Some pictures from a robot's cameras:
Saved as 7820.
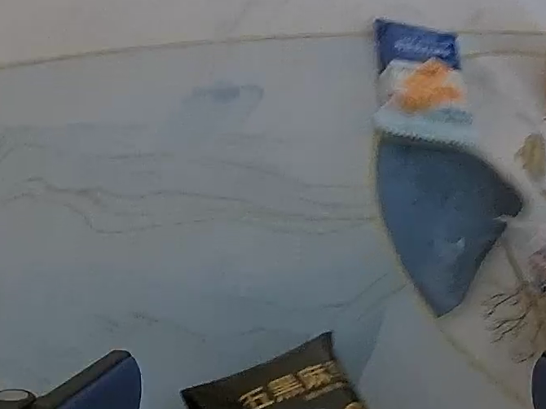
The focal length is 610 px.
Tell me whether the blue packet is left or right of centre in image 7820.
right
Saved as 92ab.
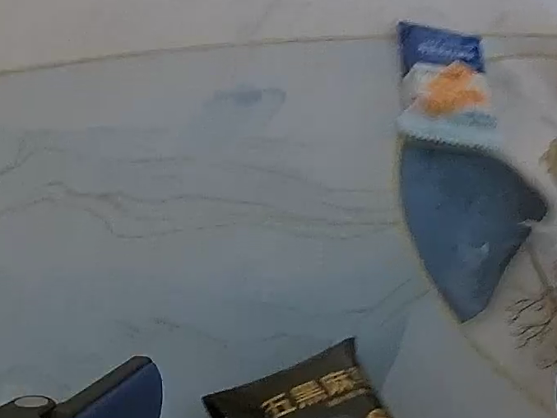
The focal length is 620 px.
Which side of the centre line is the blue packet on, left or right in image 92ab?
right
